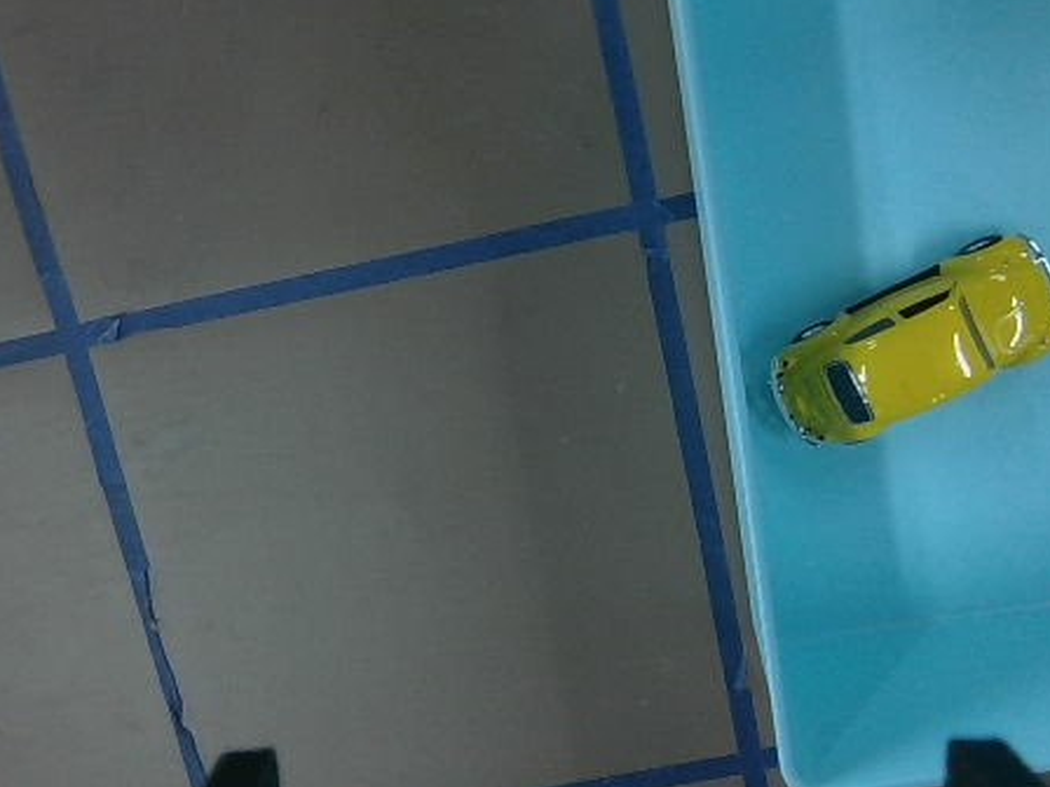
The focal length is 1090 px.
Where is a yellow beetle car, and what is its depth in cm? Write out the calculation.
Location: (924, 340)
Edges: (889, 285), (946, 399)
Span in the image = sqrt((946 - 889)^2 + (399 - 285)^2) = 127 px
Physical span: about 4.7 cm
Depth = focal length * physical span / span in the image = 1090 * 4.7 / 127 = 40.3 cm
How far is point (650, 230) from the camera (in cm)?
42.9
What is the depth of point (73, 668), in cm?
47.4
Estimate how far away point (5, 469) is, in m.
0.457
